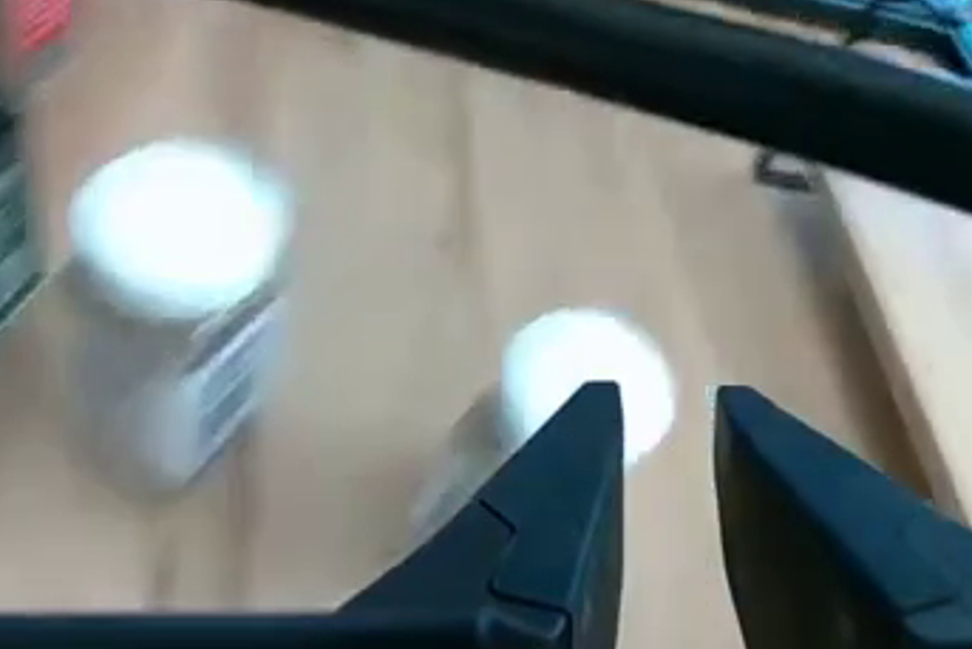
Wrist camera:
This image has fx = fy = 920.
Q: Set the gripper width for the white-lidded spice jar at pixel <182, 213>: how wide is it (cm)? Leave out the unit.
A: 4.9
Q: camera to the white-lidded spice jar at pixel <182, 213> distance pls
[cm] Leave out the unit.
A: 22.0
